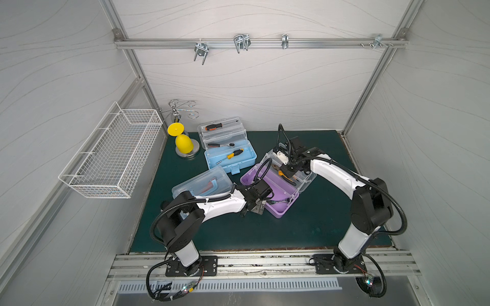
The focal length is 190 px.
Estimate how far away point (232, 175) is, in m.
1.024
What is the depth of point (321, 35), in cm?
80.7
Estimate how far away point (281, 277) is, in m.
0.729
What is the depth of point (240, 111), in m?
1.136
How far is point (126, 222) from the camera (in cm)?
82.8
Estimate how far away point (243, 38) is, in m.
0.777
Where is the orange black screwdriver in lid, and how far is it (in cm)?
(209, 127), 105.9 cm
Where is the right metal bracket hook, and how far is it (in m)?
(378, 40), 0.785 m
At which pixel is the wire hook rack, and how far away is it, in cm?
(176, 110), 92.0 cm
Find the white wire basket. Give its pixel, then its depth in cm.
(111, 161), 69.8 cm
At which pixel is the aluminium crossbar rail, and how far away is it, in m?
(258, 42), 0.799 m
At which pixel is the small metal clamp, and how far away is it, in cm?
(285, 42), 80.5 cm
